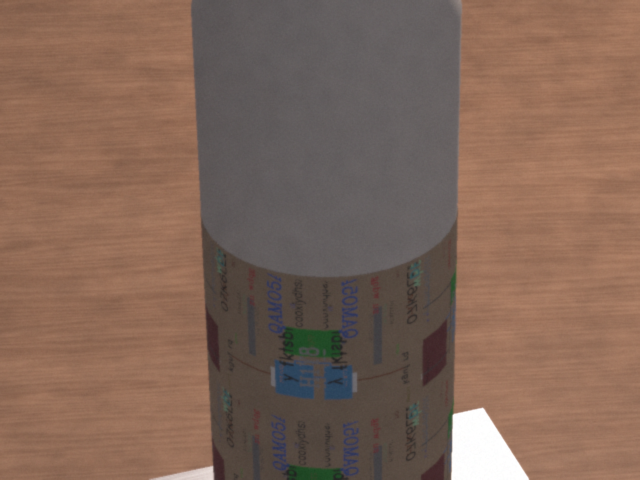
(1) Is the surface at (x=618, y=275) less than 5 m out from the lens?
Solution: Yes
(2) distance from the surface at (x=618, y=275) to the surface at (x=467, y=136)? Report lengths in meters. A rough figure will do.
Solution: 0.3
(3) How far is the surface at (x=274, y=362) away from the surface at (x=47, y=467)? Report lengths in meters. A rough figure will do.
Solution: 1.5
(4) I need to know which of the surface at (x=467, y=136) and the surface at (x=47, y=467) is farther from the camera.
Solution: surface at (x=467, y=136)
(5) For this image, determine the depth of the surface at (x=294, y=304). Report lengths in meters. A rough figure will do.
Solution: 0.8
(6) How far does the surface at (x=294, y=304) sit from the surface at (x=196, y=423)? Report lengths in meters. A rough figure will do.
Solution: 1.6
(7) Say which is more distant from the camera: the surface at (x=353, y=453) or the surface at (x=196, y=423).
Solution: surface at (x=196, y=423)
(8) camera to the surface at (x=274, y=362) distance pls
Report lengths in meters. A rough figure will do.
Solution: 0.8
